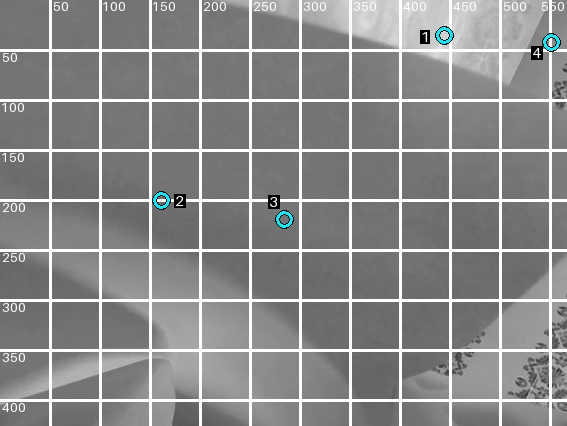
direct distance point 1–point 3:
9.6 inches
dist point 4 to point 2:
26.4 inches
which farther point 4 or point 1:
point 4
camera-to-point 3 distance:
2.8 inches
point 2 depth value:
2.8 inches
